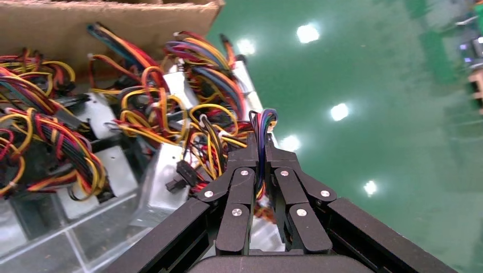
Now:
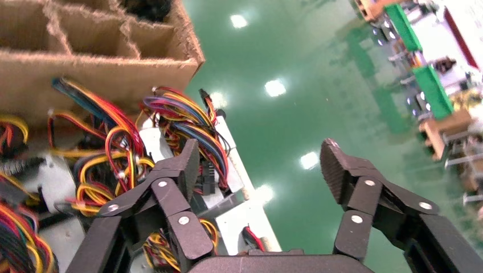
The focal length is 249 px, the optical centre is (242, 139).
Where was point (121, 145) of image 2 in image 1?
[150, 85]
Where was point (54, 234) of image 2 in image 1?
[103, 155]
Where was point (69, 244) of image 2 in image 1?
[114, 164]
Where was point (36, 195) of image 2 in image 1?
[86, 124]
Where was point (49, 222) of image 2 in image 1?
[98, 148]
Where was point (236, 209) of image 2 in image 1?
hidden
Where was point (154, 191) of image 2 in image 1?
on the gripper
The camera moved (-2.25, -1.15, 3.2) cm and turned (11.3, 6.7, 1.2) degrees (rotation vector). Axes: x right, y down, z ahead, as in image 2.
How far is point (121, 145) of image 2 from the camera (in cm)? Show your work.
Same point in image 1: (150, 85)
Lens distortion: small
With the camera's turn undone = (150, 85) rotated by (-11.3, -6.7, -1.2) degrees = (117, 136)
Shift in y = 136 - 145 = -9 px, too small to triangulate
Depth: about 28.7 cm
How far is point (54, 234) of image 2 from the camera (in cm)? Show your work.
Same point in image 1: (103, 155)
Lens distortion: small
With the camera's turn undone = (103, 155) rotated by (-11.3, -6.7, -1.2) degrees = (57, 213)
Shift in y = 213 - 234 = -21 px
Pixels from centre = 213 - 139 = 74 px
Depth = (focal length * move down - pixels from centre * move ahead) / shift = (249 * (-1.15) - 74 * 3.2) / (-21) = (-286.35 - 236.8) / (-21) = -523.15 / (-21) = 24.9 cm
